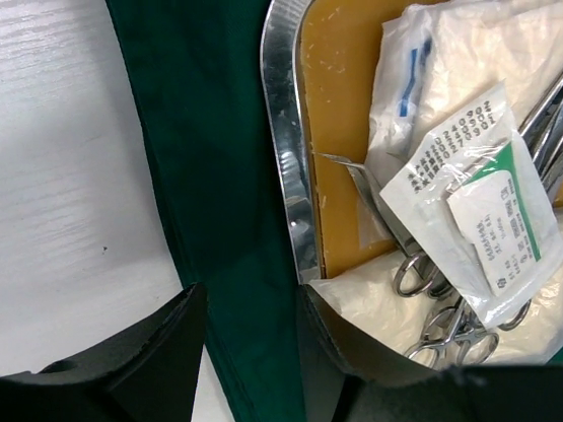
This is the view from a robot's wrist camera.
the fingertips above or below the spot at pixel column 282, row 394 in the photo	above
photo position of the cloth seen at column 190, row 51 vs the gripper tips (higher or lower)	higher
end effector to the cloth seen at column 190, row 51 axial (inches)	1.8
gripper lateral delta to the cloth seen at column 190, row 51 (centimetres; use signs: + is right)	-2.0
